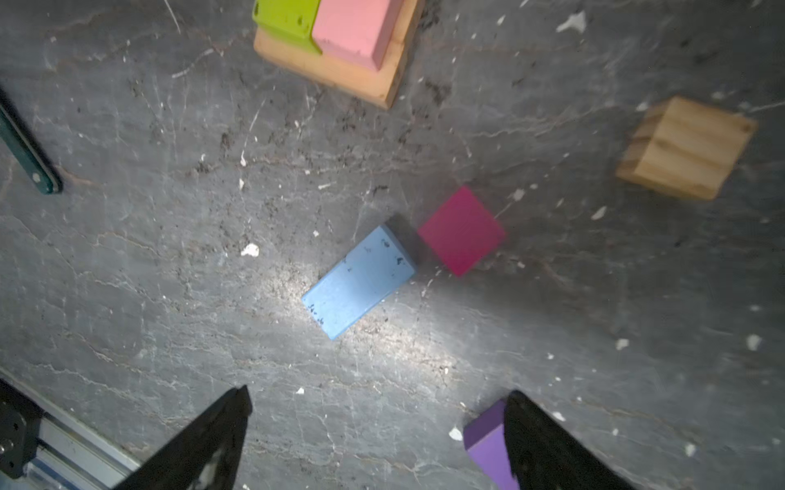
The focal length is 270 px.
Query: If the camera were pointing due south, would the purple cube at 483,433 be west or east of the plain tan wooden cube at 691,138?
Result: east
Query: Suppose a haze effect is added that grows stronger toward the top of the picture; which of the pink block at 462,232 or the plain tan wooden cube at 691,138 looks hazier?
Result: the plain tan wooden cube
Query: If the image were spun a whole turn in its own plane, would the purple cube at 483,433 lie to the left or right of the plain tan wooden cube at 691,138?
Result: left
